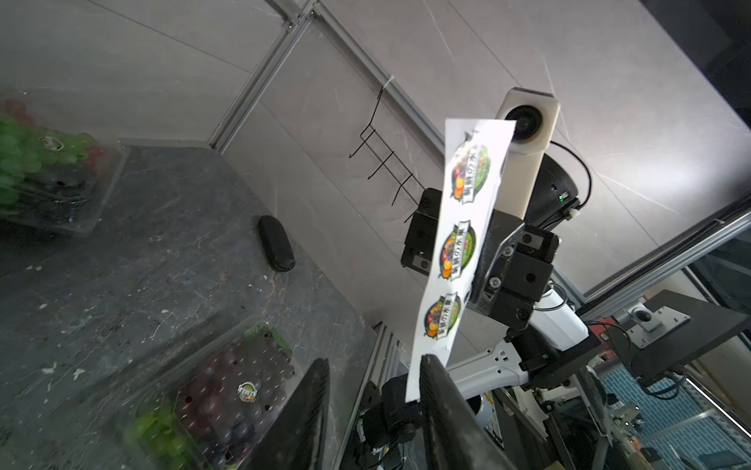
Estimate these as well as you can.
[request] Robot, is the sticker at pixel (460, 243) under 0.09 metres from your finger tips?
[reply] yes
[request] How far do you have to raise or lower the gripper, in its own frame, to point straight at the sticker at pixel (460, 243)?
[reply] 0.039 metres up
